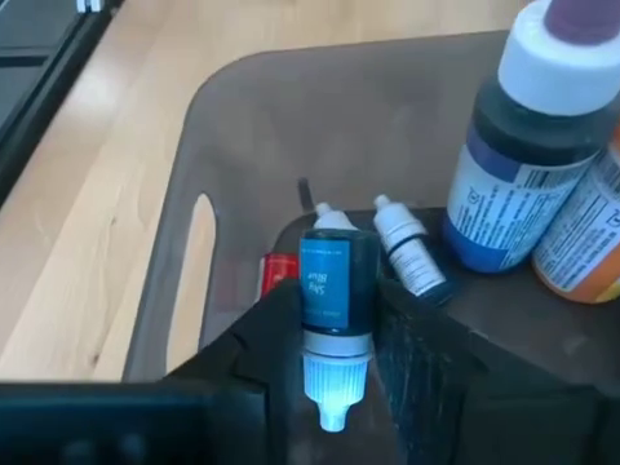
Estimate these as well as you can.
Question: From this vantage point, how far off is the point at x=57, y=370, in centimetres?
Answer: Approximately 16.6 centimetres.

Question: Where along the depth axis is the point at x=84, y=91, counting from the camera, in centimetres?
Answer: Approximately 25.6 centimetres.

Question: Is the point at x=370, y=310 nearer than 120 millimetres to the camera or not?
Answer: Yes.

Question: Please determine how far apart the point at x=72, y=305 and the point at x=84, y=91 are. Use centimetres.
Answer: Approximately 14.8 centimetres.

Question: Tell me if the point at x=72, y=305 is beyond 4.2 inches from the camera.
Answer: Yes.

